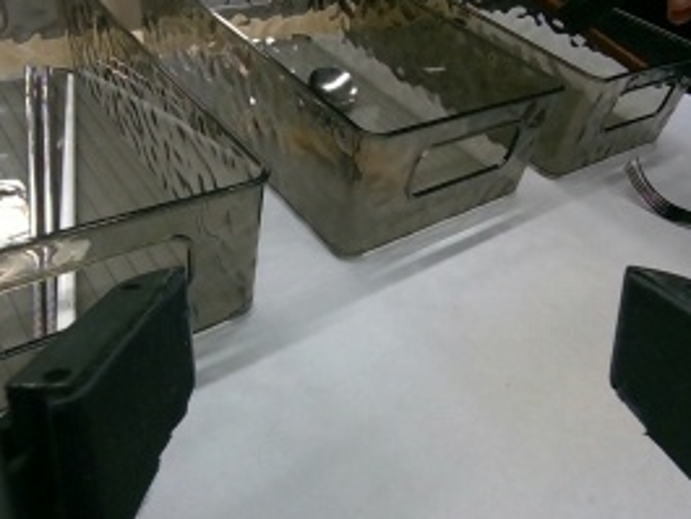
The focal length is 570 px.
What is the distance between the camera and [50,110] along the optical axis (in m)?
0.352

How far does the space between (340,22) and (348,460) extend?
37.4cm

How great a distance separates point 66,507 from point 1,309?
0.689ft

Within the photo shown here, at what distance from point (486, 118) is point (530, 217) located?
0.092 metres

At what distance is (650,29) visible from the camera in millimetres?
445

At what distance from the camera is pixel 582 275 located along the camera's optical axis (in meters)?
0.322

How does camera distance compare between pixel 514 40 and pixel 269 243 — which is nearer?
pixel 269 243

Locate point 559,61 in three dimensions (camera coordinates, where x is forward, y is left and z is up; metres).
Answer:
(0.357, -0.137, 0.127)

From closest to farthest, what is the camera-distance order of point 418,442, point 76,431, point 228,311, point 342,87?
1. point 76,431
2. point 418,442
3. point 228,311
4. point 342,87

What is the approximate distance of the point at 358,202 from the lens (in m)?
0.274

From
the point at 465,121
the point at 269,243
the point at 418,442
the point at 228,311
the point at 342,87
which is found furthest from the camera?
the point at 342,87

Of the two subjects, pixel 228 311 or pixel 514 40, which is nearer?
pixel 228 311

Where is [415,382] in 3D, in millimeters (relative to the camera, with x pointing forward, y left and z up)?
(249, -31, -54)

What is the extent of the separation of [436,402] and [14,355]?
16.2cm

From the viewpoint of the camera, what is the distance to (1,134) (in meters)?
0.330

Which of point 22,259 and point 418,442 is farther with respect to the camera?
point 418,442

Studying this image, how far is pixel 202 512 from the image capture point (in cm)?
19.5

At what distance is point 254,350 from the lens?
0.249 metres

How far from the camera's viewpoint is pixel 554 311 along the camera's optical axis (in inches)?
11.66

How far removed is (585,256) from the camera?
1.103ft

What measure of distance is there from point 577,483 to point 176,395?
194 mm

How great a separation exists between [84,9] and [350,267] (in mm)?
216

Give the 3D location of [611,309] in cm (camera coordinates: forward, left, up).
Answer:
(30.4, -14.5, -2.7)
